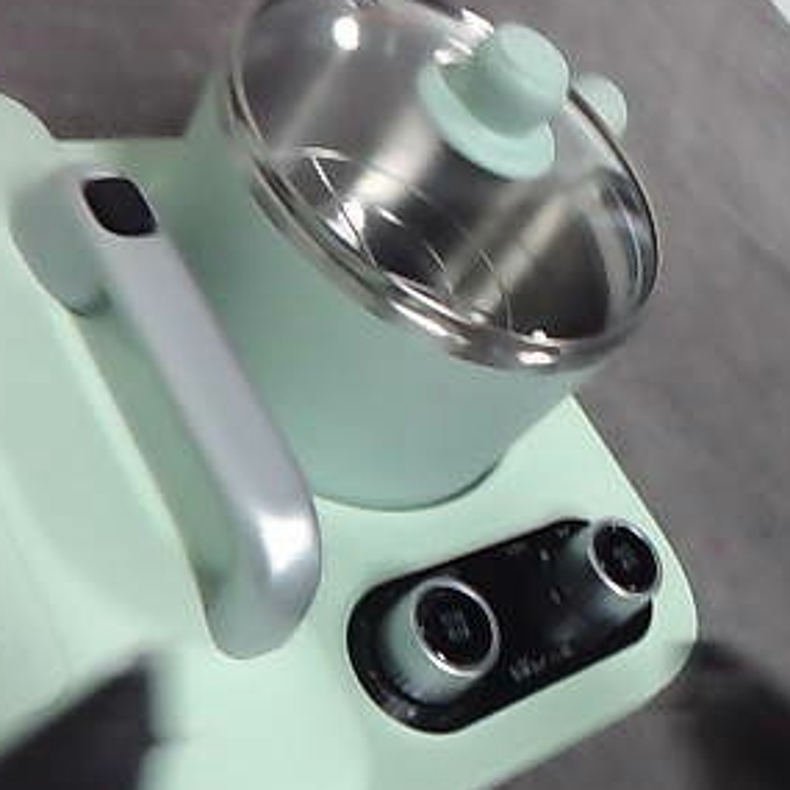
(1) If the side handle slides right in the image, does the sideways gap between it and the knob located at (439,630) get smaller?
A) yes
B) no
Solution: A) yes
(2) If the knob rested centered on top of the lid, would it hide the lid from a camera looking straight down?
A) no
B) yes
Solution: A) no
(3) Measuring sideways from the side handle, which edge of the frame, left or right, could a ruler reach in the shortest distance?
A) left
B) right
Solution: A) left
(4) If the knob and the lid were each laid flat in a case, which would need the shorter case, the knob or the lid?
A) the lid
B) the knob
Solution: B) the knob
